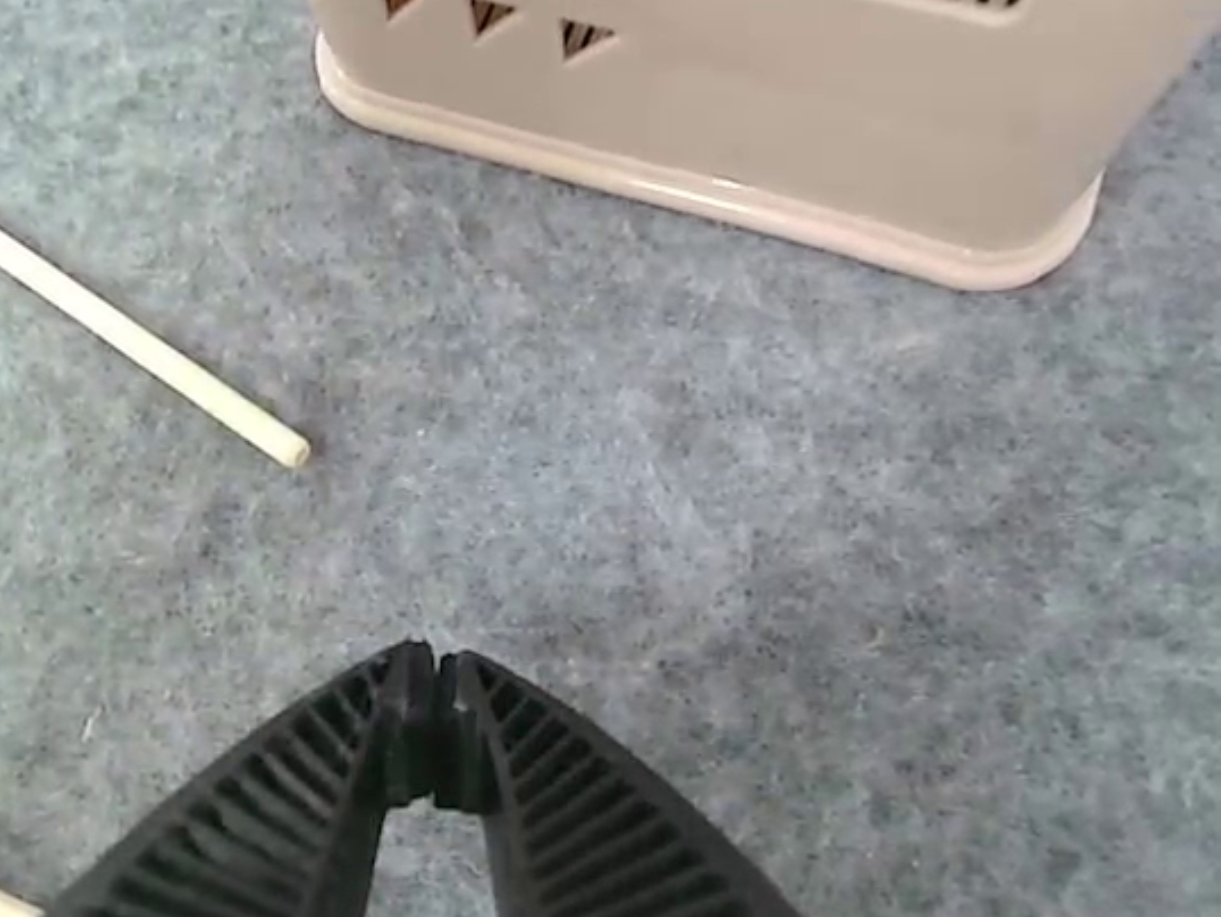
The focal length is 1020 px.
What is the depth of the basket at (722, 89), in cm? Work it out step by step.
Real size ≈ 12.8 cm
Edge pixels: (368, 127), (1131, 127)
Size in the image = 1131 − 368 = 763 px
Distance = focal length × real size ÷ size in the image = 1020 × 12.8 ÷ 763 = 17.1 cm
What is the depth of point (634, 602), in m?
0.163
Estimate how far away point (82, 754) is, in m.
0.163
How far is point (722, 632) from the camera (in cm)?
16.0
